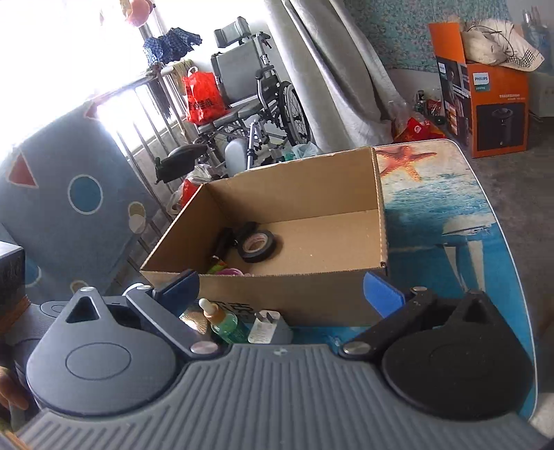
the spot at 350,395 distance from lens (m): 0.041
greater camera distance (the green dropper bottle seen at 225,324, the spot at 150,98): spot at 150,98
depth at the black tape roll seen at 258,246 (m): 0.464
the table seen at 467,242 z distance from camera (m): 0.311
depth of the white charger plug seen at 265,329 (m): 0.281
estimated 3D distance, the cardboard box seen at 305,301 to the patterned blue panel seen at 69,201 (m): 1.359
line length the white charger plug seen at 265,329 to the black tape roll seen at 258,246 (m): 0.199
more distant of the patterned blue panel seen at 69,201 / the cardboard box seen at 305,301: patterned blue panel
